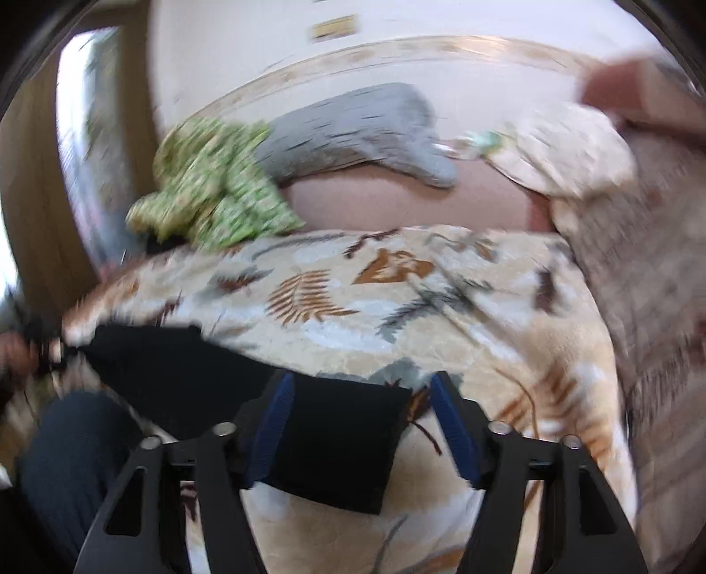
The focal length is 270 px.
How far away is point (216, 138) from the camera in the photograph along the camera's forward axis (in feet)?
1.936

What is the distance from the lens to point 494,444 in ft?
0.218

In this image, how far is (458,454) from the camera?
74 millimetres

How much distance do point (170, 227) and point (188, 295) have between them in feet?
1.136

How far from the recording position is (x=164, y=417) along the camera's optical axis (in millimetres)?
225

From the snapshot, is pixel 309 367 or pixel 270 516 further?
pixel 309 367

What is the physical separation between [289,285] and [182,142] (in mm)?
590

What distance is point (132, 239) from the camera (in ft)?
3.269

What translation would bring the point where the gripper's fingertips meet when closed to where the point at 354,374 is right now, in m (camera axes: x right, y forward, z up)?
(-0.006, 0.149, -0.037)

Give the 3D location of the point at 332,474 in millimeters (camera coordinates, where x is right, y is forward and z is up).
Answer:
(-20, 172, -126)

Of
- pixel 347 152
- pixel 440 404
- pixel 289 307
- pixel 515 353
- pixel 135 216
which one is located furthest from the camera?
pixel 135 216

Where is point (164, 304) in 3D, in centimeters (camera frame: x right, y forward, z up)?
(-39.7, 45.1, -0.2)

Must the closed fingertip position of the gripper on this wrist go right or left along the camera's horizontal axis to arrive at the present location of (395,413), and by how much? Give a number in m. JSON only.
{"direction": "right", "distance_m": 0.028}

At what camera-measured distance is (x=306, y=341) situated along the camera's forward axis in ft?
1.086

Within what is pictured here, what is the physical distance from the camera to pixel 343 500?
15.8cm

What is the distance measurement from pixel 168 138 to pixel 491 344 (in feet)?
3.080

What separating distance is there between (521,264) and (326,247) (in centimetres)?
38.7

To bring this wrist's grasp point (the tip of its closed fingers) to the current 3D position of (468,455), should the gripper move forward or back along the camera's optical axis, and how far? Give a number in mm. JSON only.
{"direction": "back", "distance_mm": 62}

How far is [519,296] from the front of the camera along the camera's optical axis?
0.327 metres

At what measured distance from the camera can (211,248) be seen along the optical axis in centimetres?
63.1

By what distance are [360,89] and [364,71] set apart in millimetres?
133

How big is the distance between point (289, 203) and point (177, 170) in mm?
392

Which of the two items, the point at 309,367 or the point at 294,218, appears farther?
the point at 294,218

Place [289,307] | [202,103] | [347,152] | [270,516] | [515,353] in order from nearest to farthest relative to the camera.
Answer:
1. [270,516]
2. [515,353]
3. [289,307]
4. [347,152]
5. [202,103]

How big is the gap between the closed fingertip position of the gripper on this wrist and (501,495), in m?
0.090

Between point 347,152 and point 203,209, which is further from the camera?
point 203,209

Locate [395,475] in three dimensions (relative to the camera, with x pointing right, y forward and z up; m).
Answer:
(0.028, 0.180, -0.134)
